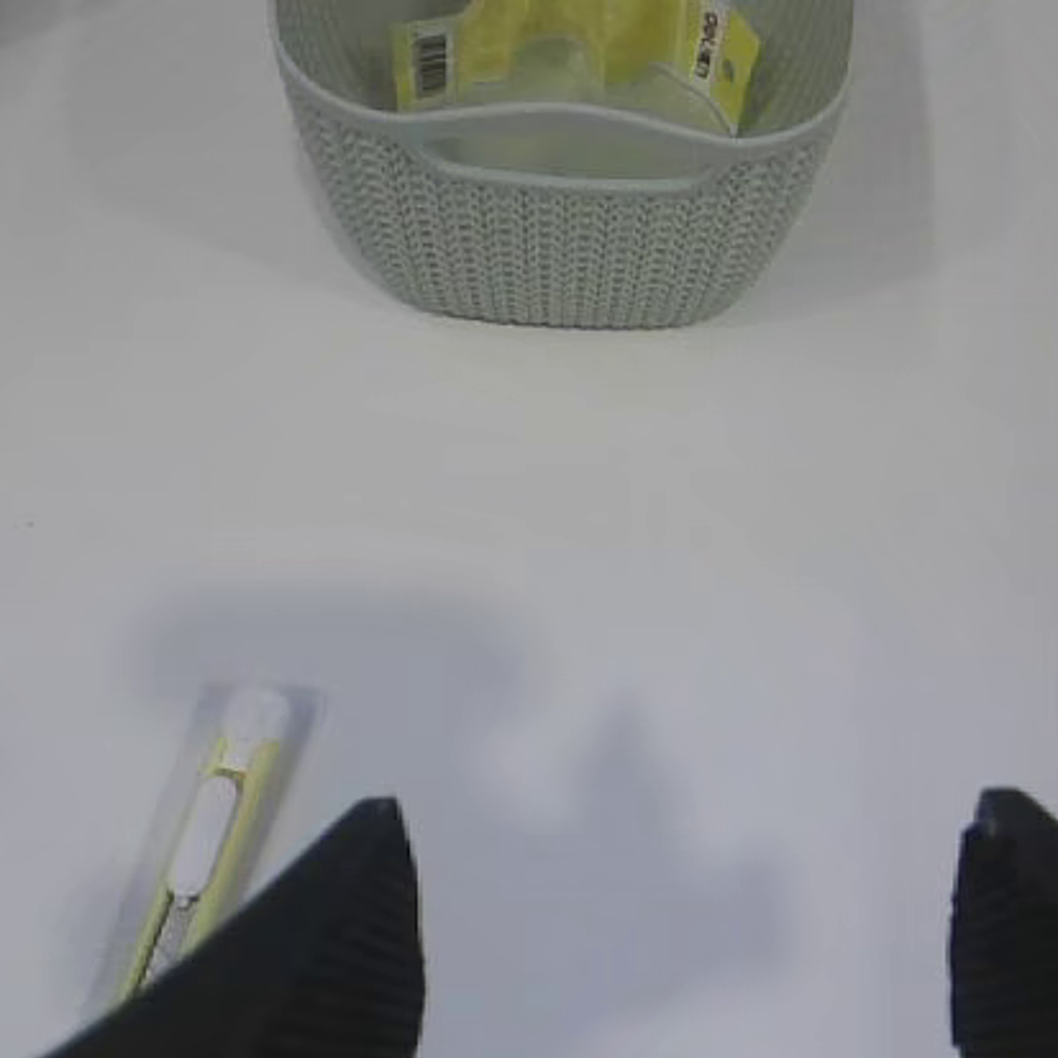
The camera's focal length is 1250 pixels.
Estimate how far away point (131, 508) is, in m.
0.34
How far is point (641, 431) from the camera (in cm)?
37.4
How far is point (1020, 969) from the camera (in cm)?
10.0
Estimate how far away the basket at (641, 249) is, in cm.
32.7
